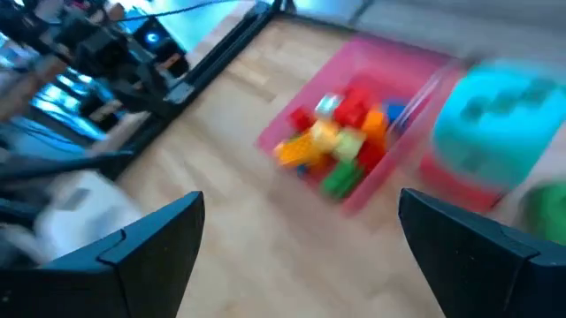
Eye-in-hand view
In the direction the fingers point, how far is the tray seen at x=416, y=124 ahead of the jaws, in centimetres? 26.7
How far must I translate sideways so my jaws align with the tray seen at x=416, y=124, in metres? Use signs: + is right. 0.162
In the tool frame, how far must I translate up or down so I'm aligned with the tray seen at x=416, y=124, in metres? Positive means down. 0.033
